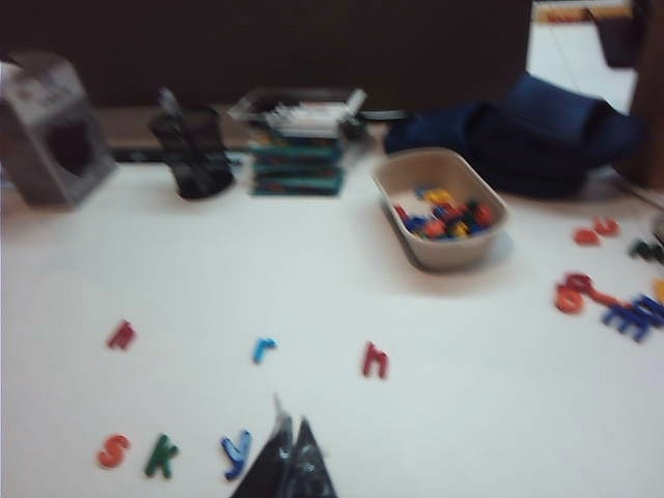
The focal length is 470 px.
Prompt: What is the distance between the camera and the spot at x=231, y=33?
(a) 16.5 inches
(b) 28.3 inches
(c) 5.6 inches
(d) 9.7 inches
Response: b

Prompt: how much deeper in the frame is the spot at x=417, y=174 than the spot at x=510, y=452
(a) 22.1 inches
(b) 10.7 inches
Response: b

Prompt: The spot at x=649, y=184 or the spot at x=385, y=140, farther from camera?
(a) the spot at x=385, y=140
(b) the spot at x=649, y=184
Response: a

